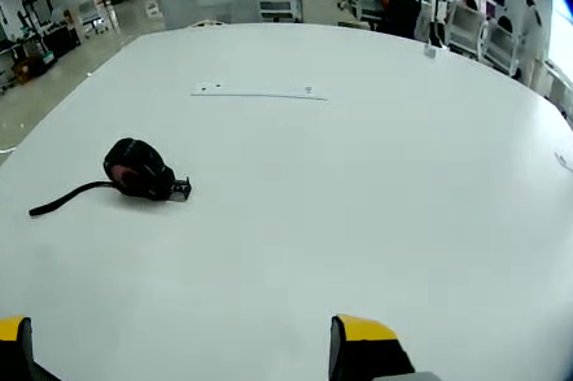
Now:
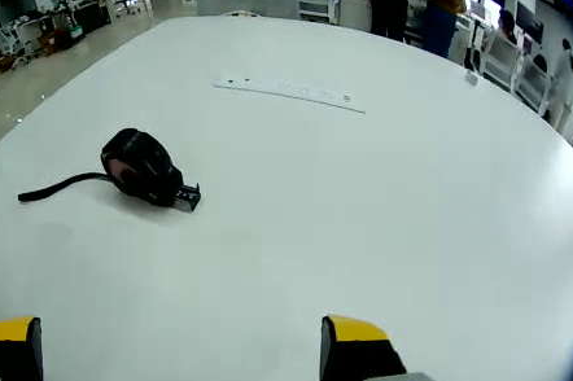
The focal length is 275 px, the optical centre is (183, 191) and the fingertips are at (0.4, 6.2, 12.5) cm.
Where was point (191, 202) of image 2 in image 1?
[184, 192]
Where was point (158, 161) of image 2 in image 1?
[153, 162]
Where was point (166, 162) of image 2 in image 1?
[159, 162]
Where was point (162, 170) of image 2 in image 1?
[157, 169]
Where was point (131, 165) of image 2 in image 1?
[131, 167]
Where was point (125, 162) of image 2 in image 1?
[126, 166]
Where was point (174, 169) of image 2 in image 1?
[166, 167]
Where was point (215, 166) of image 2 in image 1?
[202, 163]
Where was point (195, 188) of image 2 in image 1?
[185, 181]
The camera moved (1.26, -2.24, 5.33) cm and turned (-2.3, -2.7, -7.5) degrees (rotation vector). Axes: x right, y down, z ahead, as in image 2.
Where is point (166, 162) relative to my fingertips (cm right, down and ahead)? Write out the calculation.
In image 1: (159, 162)
Lens distortion: small
Without the rotation = (159, 162) rotated by (2.3, 2.7, 7.5) degrees = (177, 149)
Disparity in y = 149 - 162 = -13 px
Pixels from centre = 149 - 191 = -42 px
Depth = (focal length * move down - pixels from centre * move ahead) / disparity = (275 * (-2.24) - (-42) * 5.33) / (-13) = (-616 - (-223.86)) / (-13) = -392.14 / (-13) = 30.2 cm
Right of the camera = (x - centre x) * depth / focal length = (166 - 183) * 30.2 / 275 = -1.9 cm
Down from the camera = (y - centre y) * depth / focal length = (162 - 191) * 30.2 / 275 = -3.2 cm
Offset = (right, down, depth) - fingertips = (-1.9, -3.2, 30.2) - (0.4, 6.2, 12.5) = (-2.3, -9.4, 17.7) cm
Is that point where the fingertips would close? no
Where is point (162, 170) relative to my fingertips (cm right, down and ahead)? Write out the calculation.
In image 1: (157, 169)
Lens distortion: small
Without the rotation = (157, 169) rotated by (2.3, 2.7, 7.5) degrees = (174, 156)
Disparity in y = 156 - 170 = -14 px
Pixels from centre = 156 - 191 = -35 px
Depth = (focal length * move down - pixels from centre * move ahead) / disparity = (275 * (-2.24) - (-35) * 5.33) / (-14) = (-616 - (-186.55)) / (-14) = -429.45 / (-14) = 30.7 cm
Right of the camera = (x - centre x) * depth / focal length = (162 - 183) * 30.7 / 275 = -2.3 cm
Down from the camera = (y - centre y) * depth / focal length = (170 - 191) * 30.7 / 275 = -2.3 cm
Offset = (right, down, depth) - fingertips = (-2.3, -2.3, 30.7) - (0.4, 6.2, 12.5) = (-2.7, -8.5, 18.2) cm
Is that point where the fingertips would close? no
